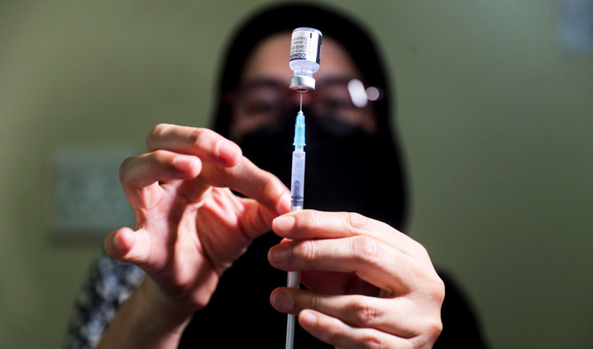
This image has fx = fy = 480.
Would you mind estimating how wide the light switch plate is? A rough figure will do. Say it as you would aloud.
ten centimetres
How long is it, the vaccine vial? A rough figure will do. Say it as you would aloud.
four centimetres
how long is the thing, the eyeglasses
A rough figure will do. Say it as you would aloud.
fourteen centimetres
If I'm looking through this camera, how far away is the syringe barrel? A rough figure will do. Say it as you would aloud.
twenty-eight centimetres
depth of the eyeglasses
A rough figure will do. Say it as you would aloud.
forty-four centimetres
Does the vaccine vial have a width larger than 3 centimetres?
no
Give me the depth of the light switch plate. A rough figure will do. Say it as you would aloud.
fifty-four centimetres
